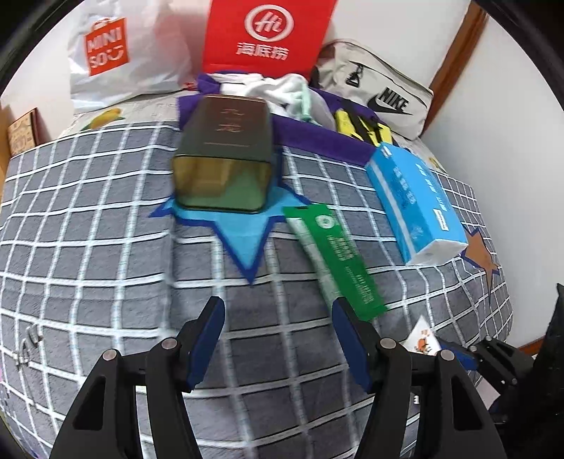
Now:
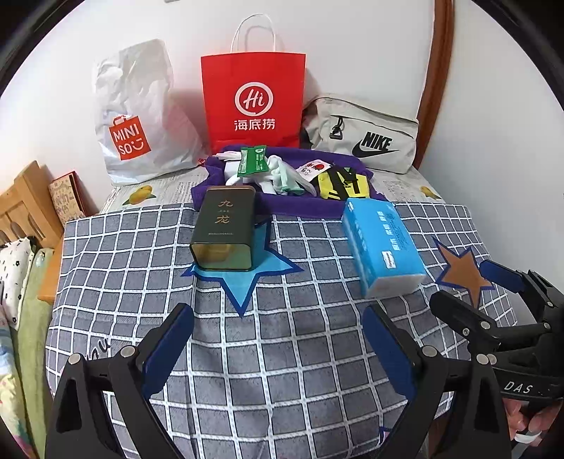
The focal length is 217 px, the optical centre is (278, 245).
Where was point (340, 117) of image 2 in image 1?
[360, 65]
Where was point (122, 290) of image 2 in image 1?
[60, 242]
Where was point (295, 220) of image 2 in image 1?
[313, 157]
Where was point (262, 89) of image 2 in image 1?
[281, 14]
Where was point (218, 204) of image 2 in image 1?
[220, 111]
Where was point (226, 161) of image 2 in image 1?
[223, 83]
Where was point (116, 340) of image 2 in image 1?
[48, 327]
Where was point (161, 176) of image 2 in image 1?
[135, 98]
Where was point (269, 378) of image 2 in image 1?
[304, 386]
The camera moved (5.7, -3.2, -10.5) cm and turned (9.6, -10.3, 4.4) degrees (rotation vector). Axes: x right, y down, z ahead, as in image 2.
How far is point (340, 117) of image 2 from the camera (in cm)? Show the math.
In image 1: (360, 65)
Lens distortion: too large to triangulate
Estimated depth ≈ 46.0 cm
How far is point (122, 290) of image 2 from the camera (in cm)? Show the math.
In image 1: (60, 242)
Lens distortion: too large to triangulate
Estimated depth ≈ 26.3 cm
